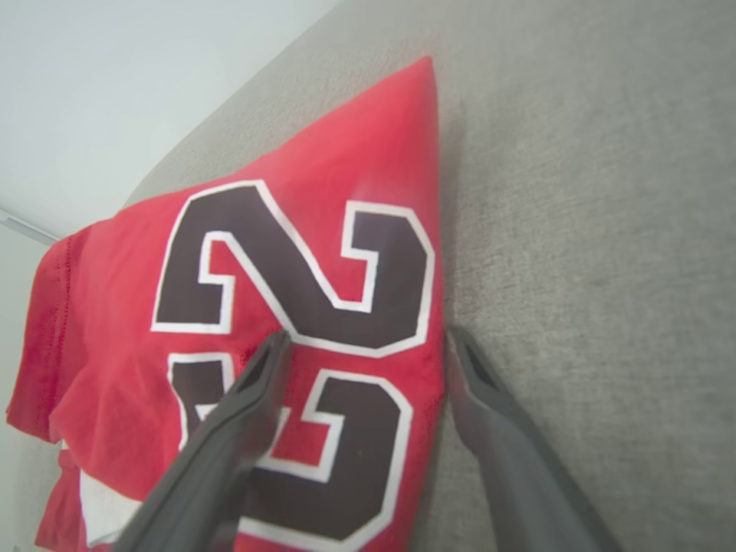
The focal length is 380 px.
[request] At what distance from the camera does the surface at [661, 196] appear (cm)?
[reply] Along the camera's viewing axis, the surface at [661, 196] is 8.8 centimeters out.
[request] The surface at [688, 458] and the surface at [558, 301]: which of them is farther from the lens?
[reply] Comparing how far the surface at [688, 458] and the surface at [558, 301] are from the camera, the farther is the surface at [558, 301].
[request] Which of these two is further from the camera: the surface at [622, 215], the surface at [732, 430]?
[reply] Comparing how far the surface at [622, 215] and the surface at [732, 430] are from the camera, the farther is the surface at [622, 215].
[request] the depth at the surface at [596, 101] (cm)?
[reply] From the look of it, the surface at [596, 101] is 11.4 centimeters from the camera.
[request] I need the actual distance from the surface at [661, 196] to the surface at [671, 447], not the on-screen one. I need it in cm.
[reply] The estimated distance from the surface at [671, 447] to the surface at [661, 196] is 5.5 centimeters.
